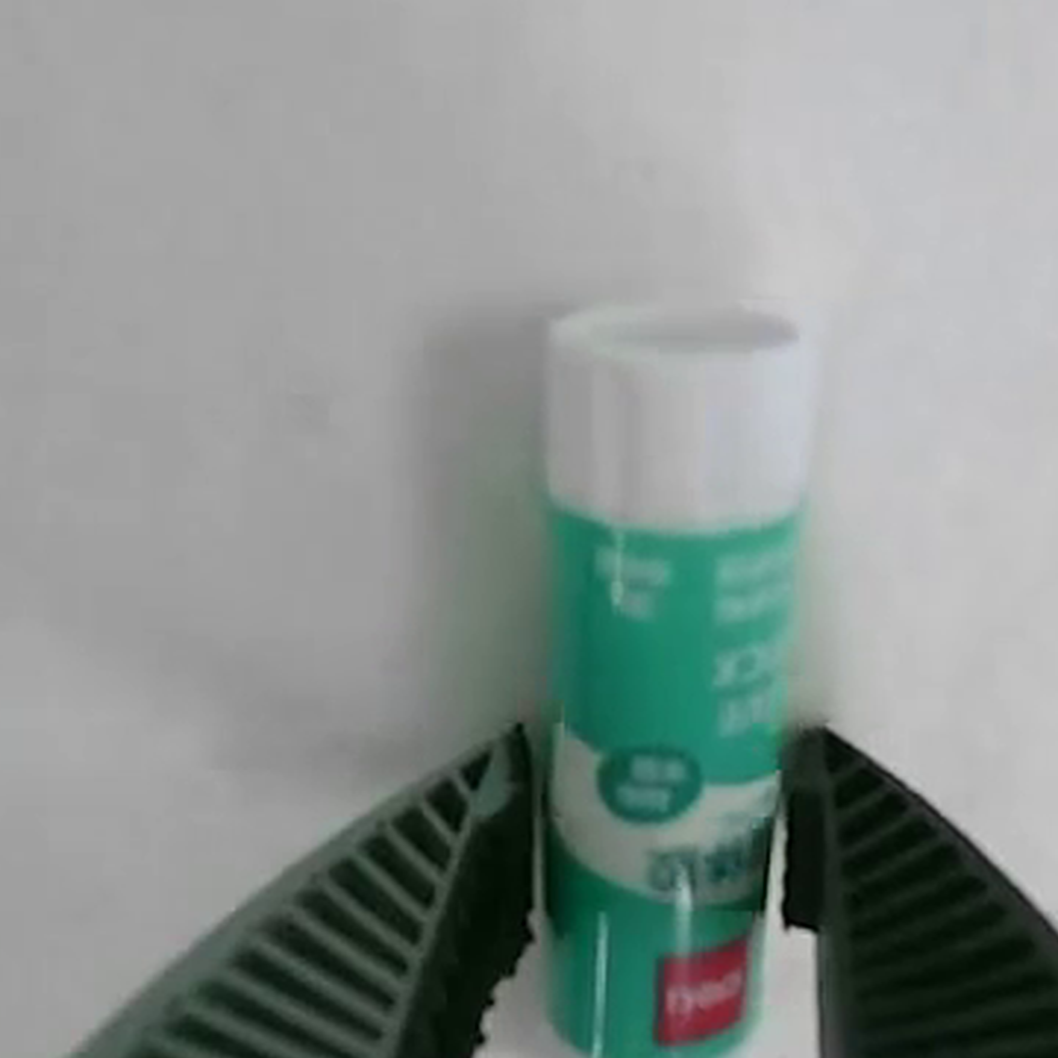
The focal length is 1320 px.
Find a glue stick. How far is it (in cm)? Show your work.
Pixel: (677, 565)
Edges: (547, 772), (779, 773)
Size in the image = sqrt((779 - 547)^2 + (773 - 772)^2) = 232 px
Actual size: about 2.1 cm
Distance = focal length * actual size / size in the image = 1320 * 2.1 / 232 = 11.9 cm
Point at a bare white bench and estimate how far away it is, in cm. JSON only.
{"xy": [22, 271], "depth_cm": 12.0}
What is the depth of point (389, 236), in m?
0.121
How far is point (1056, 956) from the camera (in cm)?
9.7
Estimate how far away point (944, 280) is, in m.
0.123
